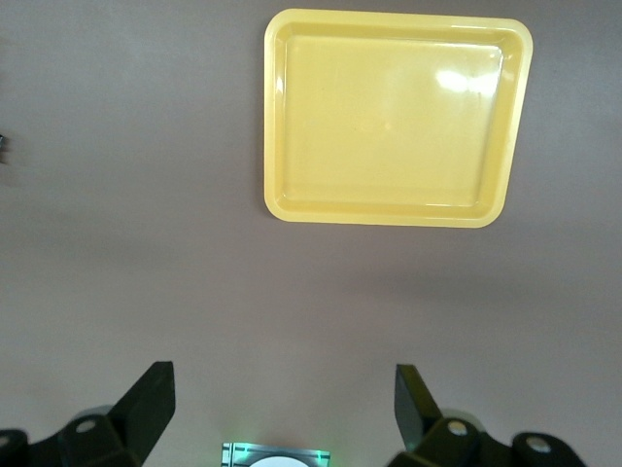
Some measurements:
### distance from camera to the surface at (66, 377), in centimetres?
63.1 centimeters

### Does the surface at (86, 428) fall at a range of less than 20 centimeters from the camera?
yes

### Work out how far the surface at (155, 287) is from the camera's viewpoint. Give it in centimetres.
58.3 centimeters

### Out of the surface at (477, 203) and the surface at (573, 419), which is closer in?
the surface at (477, 203)

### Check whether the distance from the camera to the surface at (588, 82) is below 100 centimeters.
yes

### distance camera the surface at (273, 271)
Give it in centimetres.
57.6 centimeters

